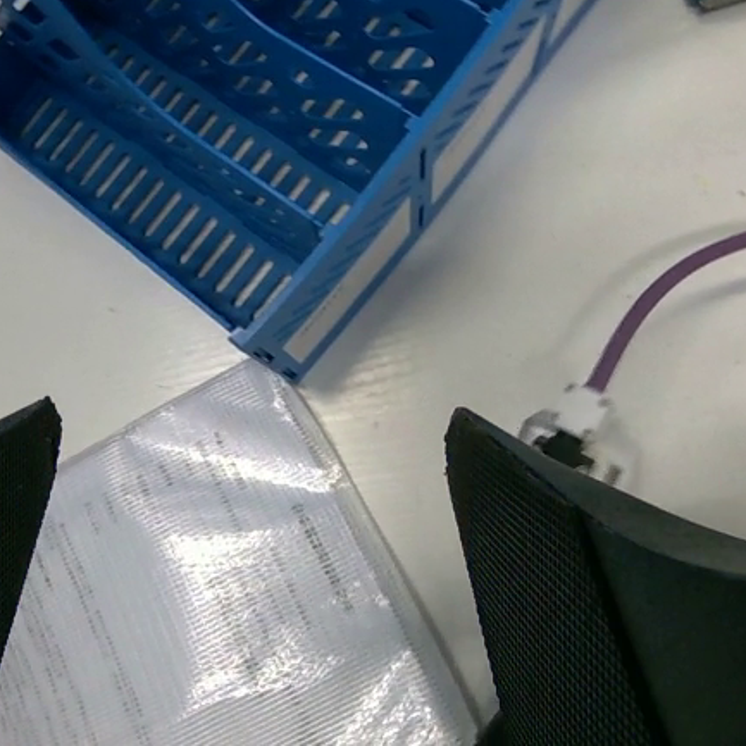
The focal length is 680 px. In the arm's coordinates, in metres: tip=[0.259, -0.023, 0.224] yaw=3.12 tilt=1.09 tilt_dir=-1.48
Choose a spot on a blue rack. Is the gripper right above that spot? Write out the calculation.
Blue rack: pixel (264, 99)
Going straight down, the gripper lands at: (349, 452)
Gap right in the picture: about -0.038 m
Gap up in the picture: about 0.181 m
Picture right, in the arm's axes = (cos(yaw), sin(yaw)) = (cos(3.12), sin(3.12)) = (-1.000, 0.022)
Picture up, in the arm's axes = (-sin(yaw), cos(yaw)) = (-0.022, -1.000)
Move = gap right * picture right + gap up * picture up = -0.038 * (-1.000, 0.022) + 0.181 * (-0.022, -1.000) = (0.034, -0.182) m
New position = tip + move = (0.259, -0.023) + (0.034, -0.182) = (0.293, -0.205) m
Length of the move = sqrt(0.034^2 + (-0.182)^2) = 0.185 m
Lined up (within 0.02 m)? 0.185 >= 0.02, so no
